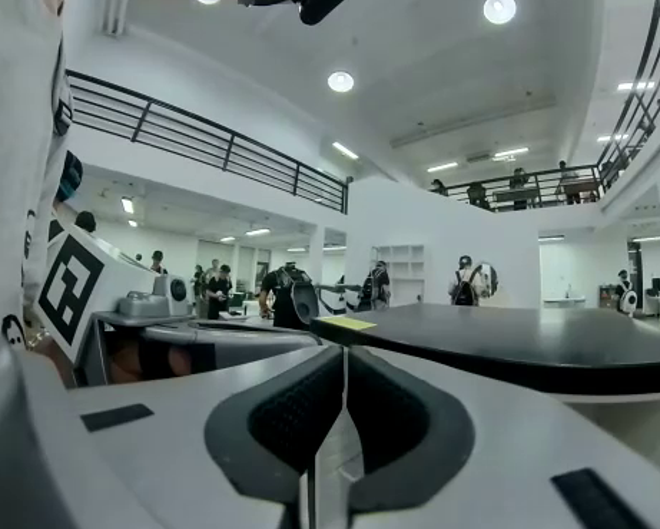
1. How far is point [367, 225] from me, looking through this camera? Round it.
448 cm
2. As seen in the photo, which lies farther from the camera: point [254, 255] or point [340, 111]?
Point [254, 255]
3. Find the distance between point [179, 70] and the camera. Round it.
238 cm
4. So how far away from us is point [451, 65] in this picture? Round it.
276 cm
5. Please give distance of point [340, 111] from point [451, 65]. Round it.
265 cm
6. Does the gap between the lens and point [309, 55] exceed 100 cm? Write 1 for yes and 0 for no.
1
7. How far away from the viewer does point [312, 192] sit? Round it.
455 cm
